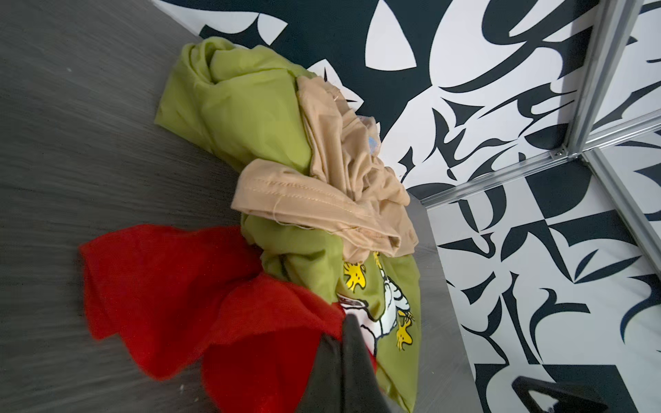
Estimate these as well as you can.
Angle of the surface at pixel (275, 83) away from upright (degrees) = 82
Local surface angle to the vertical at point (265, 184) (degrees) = 41
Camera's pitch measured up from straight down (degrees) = 56
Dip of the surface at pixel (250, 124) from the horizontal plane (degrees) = 43
